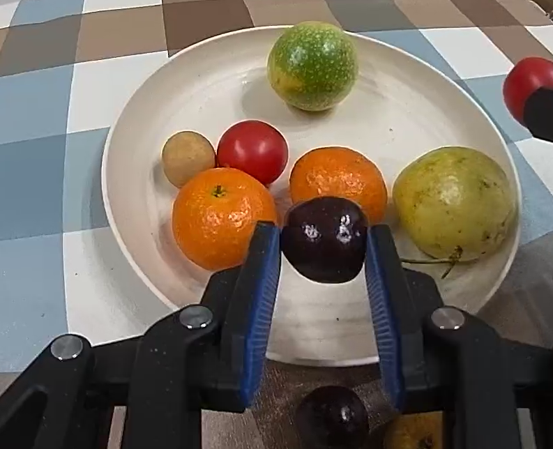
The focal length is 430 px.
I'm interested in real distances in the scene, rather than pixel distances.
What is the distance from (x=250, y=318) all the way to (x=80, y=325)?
157 millimetres

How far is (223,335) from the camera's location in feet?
0.275

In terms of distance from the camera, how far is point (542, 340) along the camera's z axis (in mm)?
219

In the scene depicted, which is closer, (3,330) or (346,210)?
(346,210)

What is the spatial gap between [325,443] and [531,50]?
1.443 feet

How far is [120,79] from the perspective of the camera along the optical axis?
0.303 metres

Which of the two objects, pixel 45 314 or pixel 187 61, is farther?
pixel 187 61

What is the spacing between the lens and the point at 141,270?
0.618ft

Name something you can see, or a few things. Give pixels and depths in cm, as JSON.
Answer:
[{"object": "white plate", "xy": [194, 100], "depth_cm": 28.1}, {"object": "small yellow fruit", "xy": [412, 443], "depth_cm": 16.0}, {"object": "yellow-green fruit", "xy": [454, 202], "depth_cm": 19.8}, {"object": "green fruit", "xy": [311, 66], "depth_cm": 25.2}, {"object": "dark plum", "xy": [325, 239], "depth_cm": 14.5}, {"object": "small brown fruit", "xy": [189, 159], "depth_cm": 23.1}]

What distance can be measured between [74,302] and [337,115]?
0.210m

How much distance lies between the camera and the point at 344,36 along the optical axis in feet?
0.849

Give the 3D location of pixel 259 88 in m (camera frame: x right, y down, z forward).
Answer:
(-0.013, -0.096, 0.294)

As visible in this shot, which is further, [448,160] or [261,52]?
[261,52]

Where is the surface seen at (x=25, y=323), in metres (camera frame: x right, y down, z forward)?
(-0.135, 0.061, 0.201)

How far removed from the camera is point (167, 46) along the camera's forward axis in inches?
12.91

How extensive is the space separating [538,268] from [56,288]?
290 millimetres

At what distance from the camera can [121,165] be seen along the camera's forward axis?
0.233m

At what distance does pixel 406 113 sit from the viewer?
29.9 centimetres
